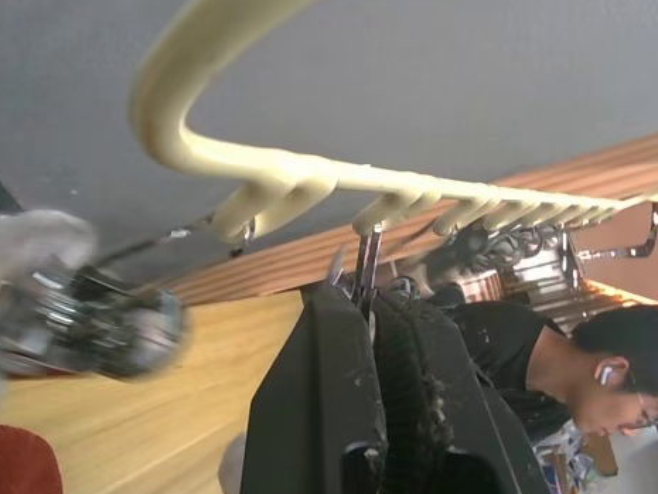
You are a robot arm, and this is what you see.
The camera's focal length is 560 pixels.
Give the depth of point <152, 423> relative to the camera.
35.2 cm
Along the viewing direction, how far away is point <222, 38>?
7.5 cm
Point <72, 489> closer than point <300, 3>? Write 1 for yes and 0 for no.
0
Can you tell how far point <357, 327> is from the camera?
7.6 cm
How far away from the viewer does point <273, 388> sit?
6.9 cm
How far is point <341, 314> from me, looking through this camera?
7.9 cm
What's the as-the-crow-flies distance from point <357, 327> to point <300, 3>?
4.2 cm
